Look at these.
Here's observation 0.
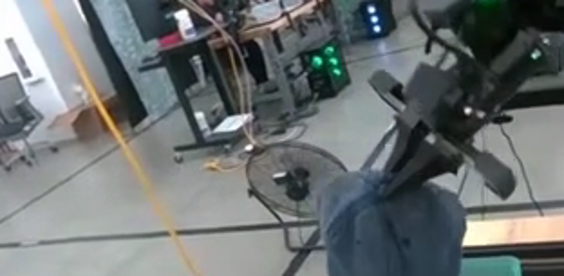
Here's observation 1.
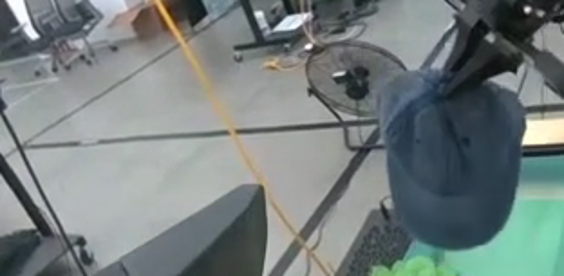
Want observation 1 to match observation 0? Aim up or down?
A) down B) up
B
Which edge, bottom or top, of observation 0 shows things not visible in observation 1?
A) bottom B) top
B
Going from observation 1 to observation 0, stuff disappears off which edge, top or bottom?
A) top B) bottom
B
